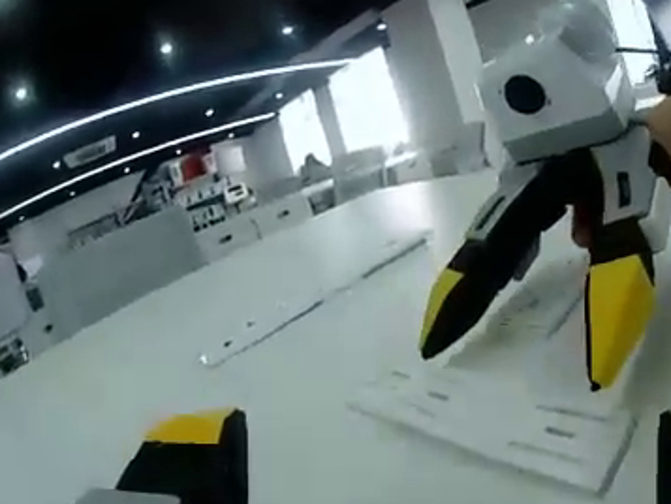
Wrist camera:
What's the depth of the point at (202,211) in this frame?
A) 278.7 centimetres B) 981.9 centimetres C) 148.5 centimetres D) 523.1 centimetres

D

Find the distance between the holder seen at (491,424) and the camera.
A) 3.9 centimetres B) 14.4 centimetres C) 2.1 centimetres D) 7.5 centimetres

B

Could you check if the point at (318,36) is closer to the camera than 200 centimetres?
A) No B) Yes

A

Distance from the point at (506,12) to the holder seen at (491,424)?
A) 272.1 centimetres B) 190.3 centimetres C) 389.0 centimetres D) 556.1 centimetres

D

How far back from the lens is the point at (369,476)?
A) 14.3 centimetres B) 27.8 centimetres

A

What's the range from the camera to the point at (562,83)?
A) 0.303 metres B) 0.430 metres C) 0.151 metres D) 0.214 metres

C

